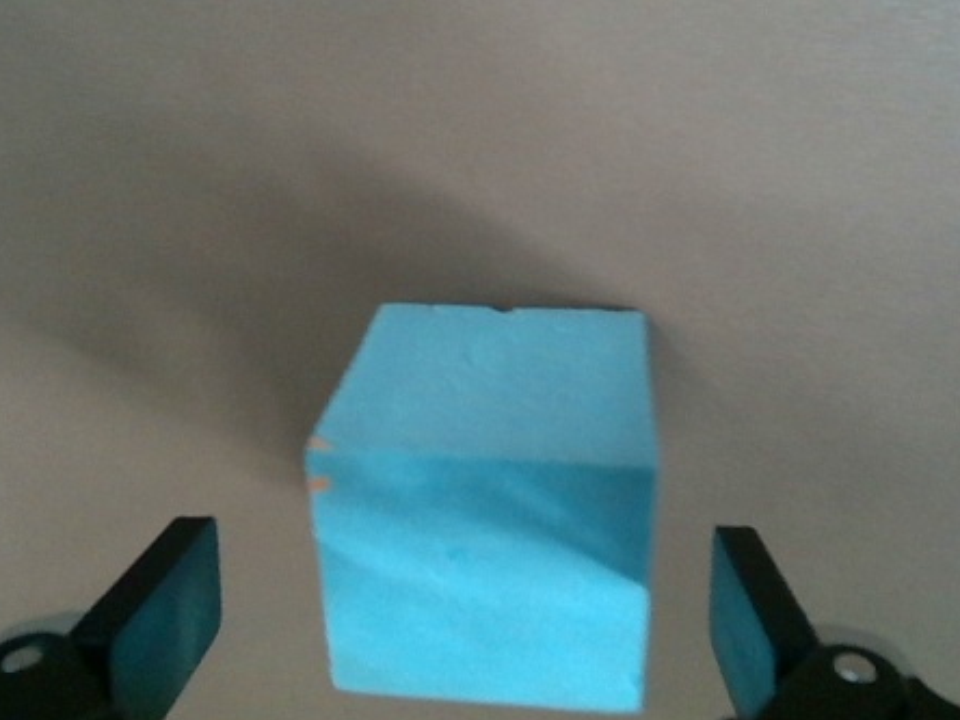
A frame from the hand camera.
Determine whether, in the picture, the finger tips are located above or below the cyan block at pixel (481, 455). The finger tips appear below the cyan block at pixel (481, 455) in the picture.
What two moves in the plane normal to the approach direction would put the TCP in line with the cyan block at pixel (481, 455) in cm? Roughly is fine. 0 centimeters right and 3 centimeters up in the gripper's frame.
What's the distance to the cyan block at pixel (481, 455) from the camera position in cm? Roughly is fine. That's 14 centimeters.
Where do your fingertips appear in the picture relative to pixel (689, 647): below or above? In the picture, the fingertips are above pixel (689, 647).
